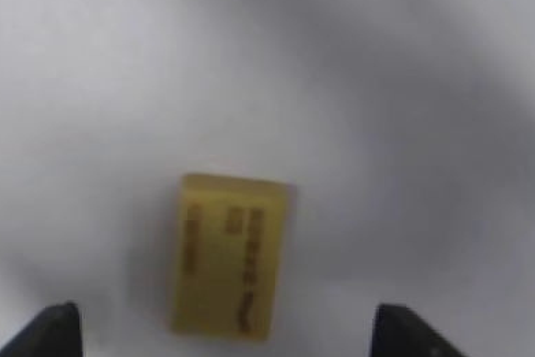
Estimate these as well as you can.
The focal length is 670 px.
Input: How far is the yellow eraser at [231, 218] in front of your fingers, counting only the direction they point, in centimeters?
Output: Looks like 2.3 centimeters.
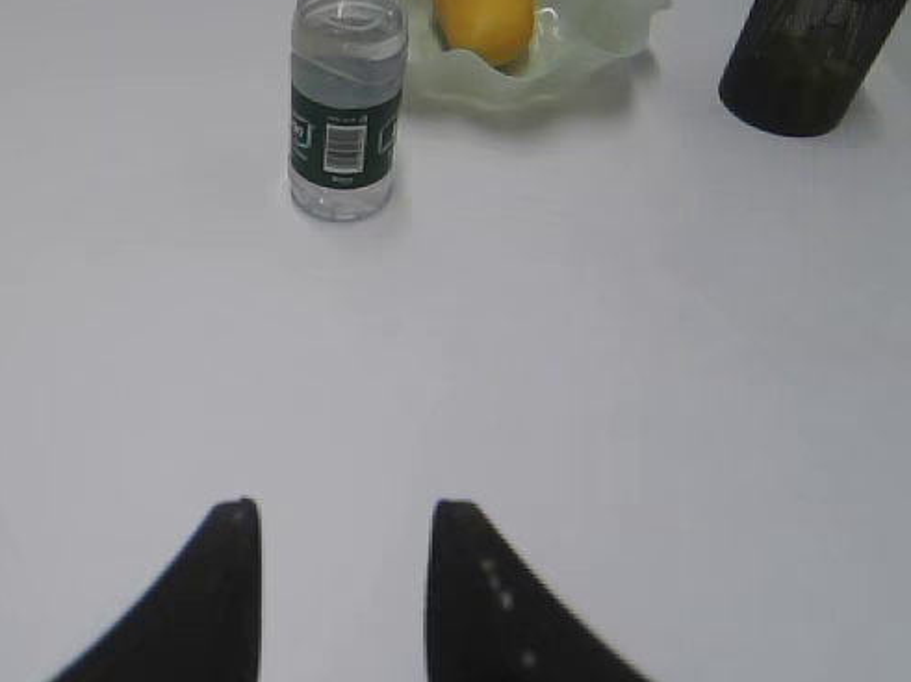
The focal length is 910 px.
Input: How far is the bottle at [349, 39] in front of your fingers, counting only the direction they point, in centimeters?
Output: Looks like 35.2 centimeters.
